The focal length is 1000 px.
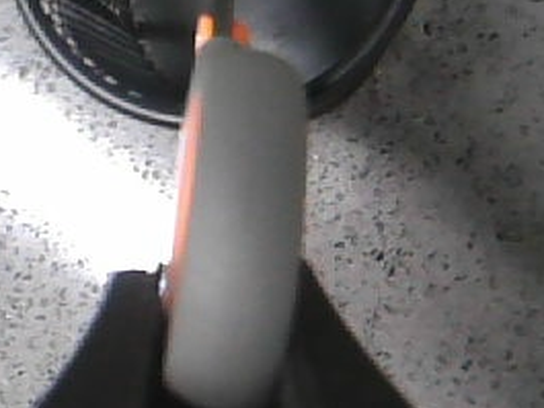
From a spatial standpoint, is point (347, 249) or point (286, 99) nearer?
point (286, 99)

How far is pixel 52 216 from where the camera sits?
30.3 centimetres

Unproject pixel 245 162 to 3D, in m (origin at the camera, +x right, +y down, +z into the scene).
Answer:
(-0.002, -0.004, 0.087)

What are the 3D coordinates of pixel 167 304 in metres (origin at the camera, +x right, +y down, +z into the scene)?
(-0.010, 0.010, 0.099)

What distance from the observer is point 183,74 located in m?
0.29

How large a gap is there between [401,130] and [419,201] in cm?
2.1

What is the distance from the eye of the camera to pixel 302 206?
0.294ft

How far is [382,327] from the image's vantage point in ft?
0.97

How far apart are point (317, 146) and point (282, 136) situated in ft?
0.68

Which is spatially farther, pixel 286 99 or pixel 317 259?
pixel 317 259

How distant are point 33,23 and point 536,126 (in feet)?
0.50

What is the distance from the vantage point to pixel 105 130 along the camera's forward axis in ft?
0.99

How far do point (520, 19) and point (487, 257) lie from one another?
6.9 centimetres

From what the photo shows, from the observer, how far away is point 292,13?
293 mm

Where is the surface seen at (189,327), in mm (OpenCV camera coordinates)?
(-7, 10, 87)

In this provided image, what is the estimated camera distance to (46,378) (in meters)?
0.30

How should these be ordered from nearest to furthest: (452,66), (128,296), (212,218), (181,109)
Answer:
(212,218), (128,296), (181,109), (452,66)

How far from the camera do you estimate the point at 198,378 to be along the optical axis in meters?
0.09

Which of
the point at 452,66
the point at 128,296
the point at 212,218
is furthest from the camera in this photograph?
the point at 452,66

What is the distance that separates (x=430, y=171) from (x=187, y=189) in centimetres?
21.1

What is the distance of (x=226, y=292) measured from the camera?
8.5 centimetres

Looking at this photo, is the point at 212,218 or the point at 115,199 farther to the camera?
the point at 115,199
